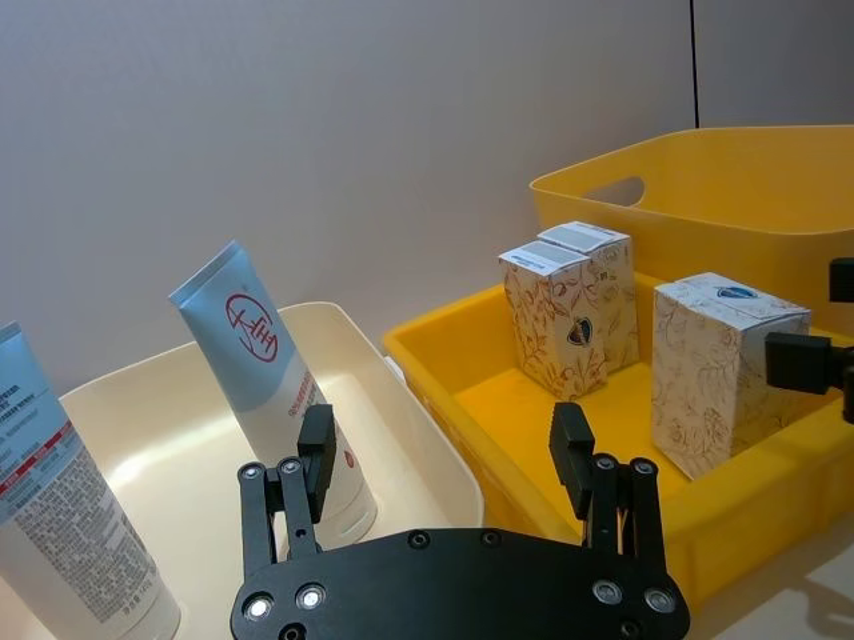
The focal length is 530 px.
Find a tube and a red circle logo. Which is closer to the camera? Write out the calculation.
Tube: pixel (75, 560), depth ≈ 23.3 cm
Red circle logo: pixel (250, 320), depth ≈ 26.1 cm
Compare the depths: 23.3 < 26.1
Closer: tube
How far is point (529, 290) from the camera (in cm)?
34.9
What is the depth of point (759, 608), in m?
0.22
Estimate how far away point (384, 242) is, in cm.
48.3
